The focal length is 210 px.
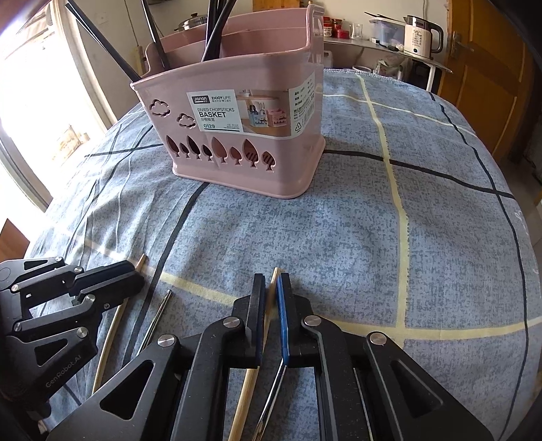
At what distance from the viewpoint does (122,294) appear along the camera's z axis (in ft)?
0.371

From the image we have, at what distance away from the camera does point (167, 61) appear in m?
0.135

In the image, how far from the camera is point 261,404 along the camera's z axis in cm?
8.3

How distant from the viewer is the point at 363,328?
0.101 metres

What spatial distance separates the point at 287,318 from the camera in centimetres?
7.9

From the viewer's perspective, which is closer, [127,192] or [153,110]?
[153,110]

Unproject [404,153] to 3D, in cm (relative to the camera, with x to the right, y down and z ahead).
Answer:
(14.1, -7.2, 18.3)

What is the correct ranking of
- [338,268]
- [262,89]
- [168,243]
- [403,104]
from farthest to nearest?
[403,104], [168,243], [338,268], [262,89]

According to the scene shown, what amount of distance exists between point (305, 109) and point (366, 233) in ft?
0.304

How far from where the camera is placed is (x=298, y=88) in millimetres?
100

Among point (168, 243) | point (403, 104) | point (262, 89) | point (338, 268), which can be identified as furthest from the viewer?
point (403, 104)

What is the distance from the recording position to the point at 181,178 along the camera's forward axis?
0.638 ft

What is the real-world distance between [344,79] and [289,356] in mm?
424

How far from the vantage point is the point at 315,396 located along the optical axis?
0.082m

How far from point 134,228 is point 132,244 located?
0.70 inches

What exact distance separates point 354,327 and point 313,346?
0.049m

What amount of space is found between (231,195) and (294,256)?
75mm

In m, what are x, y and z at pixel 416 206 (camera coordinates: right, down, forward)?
(0.120, -0.013, 0.143)

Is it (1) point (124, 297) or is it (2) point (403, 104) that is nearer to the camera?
(1) point (124, 297)

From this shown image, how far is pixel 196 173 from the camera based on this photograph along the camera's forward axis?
0.623ft

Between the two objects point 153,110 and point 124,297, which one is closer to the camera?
point 124,297

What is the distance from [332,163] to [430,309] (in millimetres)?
145

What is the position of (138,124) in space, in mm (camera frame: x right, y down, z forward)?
(-251, -185, 313)
